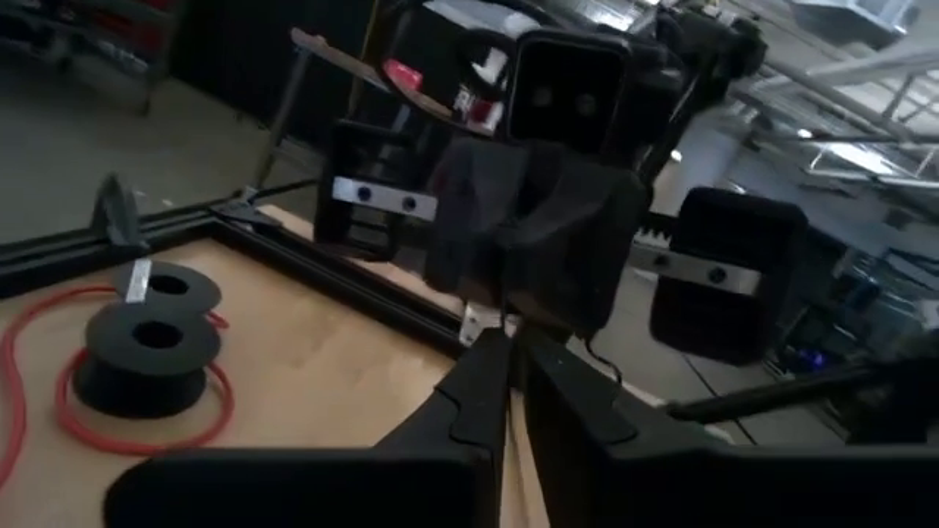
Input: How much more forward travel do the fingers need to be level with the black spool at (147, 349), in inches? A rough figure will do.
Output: Measured along the approach axis, the fingertips are short of the black spool at (147, 349) by 5in.
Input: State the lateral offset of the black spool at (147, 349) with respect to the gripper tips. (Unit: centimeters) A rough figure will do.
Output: The left-right offset of the black spool at (147, 349) with respect to the end effector is 19cm to the left.
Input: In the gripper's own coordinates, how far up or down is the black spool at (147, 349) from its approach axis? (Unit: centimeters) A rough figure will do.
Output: The TCP, moving up or down in the gripper's frame to center on the black spool at (147, 349), needs to go 8cm down.
